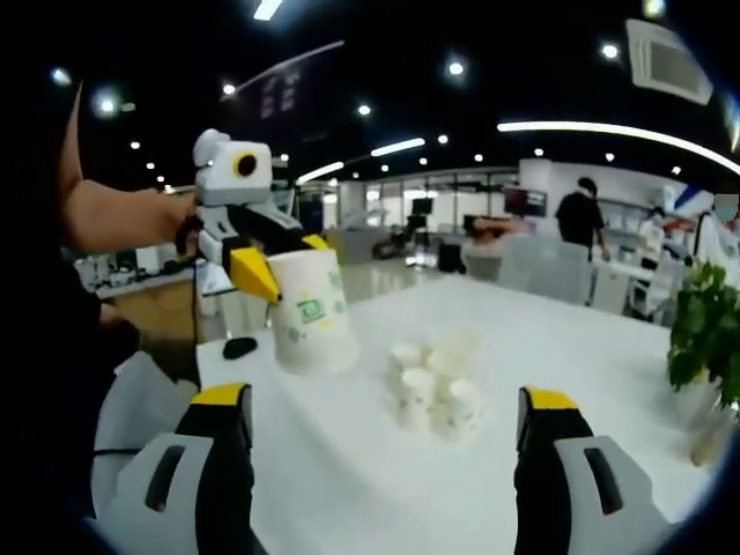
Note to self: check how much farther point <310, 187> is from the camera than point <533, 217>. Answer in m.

2.79 m

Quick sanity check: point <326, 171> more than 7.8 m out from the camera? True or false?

false

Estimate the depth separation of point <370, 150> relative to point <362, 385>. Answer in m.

4.39 m

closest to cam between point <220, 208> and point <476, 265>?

point <220, 208>

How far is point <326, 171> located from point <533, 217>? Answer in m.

4.58 m

